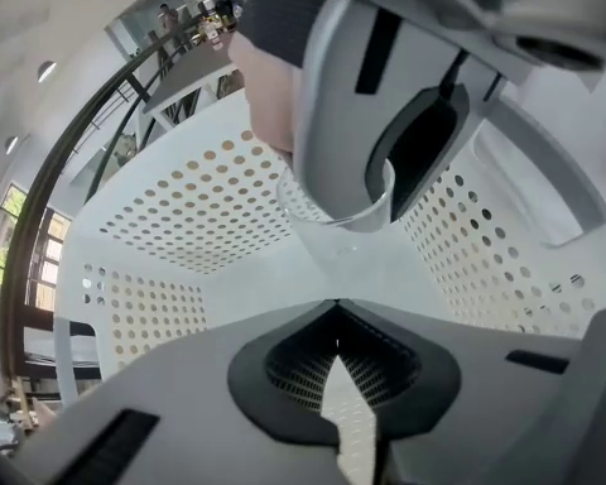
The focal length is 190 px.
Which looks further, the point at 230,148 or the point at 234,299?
the point at 234,299

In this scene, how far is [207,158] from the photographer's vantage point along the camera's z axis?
5.32 inches

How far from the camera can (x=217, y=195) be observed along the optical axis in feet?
0.561

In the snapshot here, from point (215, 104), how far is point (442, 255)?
0.805ft

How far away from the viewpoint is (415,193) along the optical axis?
0.103 meters

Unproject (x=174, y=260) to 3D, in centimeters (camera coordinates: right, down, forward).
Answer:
(-16.7, 2.8, 23.7)

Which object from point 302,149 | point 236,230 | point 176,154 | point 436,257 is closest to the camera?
point 302,149

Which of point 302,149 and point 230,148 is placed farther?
point 230,148

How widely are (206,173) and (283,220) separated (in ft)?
0.375

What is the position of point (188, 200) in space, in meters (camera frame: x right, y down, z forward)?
(-0.106, -0.035, 0.164)

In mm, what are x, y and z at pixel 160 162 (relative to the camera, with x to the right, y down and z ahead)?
(-109, -55, 123)

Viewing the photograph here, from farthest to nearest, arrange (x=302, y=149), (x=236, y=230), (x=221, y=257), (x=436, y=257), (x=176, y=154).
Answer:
(x=221, y=257)
(x=236, y=230)
(x=436, y=257)
(x=176, y=154)
(x=302, y=149)

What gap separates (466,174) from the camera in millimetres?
98

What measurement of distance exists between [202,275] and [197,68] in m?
1.265

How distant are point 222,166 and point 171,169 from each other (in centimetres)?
4.1

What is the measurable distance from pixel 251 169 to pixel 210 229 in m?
0.091

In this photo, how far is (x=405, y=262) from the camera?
22.6 centimetres

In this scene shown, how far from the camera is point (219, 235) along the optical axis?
8.80 inches

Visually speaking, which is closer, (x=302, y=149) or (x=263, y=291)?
(x=302, y=149)

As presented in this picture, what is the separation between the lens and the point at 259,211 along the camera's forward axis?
211mm

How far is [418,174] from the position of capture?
0.307 feet

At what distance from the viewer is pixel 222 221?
8.07 inches

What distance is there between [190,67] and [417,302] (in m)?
1.614
